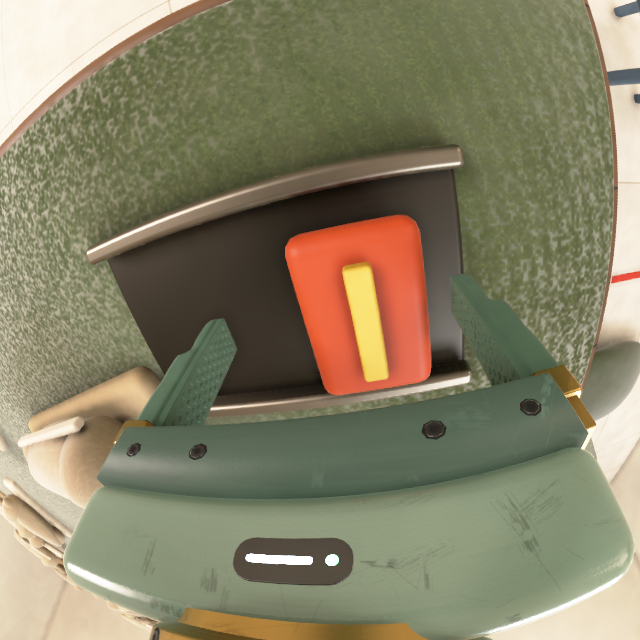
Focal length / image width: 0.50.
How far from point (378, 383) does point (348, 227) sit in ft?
0.27

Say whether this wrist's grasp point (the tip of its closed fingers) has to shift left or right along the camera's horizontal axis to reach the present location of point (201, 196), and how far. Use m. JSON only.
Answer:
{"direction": "left", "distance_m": 0.073}

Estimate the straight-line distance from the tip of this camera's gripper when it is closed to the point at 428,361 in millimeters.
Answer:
53

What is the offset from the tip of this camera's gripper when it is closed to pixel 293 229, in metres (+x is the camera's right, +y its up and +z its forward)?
(-0.022, 0.045, 0.011)

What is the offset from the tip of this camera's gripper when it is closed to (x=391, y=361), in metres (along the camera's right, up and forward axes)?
(0.027, -0.023, 0.002)

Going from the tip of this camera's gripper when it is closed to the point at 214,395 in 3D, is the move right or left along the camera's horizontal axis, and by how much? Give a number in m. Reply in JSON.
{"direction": "left", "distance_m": 0.054}

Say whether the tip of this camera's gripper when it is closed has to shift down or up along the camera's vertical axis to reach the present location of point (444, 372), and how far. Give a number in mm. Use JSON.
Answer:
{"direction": "down", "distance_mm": 35}

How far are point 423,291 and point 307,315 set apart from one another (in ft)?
0.18

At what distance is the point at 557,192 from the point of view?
0.458 feet

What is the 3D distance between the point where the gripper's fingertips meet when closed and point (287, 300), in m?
0.04

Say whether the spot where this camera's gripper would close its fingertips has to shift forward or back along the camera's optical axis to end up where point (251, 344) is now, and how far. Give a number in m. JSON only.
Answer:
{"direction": "forward", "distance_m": 0.049}

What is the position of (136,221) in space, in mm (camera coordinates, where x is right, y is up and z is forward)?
(-111, 60, 166)

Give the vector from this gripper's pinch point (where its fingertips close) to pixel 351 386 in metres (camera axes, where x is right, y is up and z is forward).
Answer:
(0.009, -0.037, 0.012)

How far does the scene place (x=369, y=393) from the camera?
19.5 cm

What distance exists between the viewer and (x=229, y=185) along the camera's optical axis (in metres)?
0.15

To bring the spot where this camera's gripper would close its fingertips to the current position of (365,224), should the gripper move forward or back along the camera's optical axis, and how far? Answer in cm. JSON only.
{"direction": "back", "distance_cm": 2.5}

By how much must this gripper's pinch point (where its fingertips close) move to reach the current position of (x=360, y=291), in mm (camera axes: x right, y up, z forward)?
(9, 9, -22)

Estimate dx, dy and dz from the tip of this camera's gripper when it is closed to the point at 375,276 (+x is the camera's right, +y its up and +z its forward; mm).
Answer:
(16, 16, -19)

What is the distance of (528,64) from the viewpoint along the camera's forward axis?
106 mm

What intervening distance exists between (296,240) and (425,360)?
8.6cm
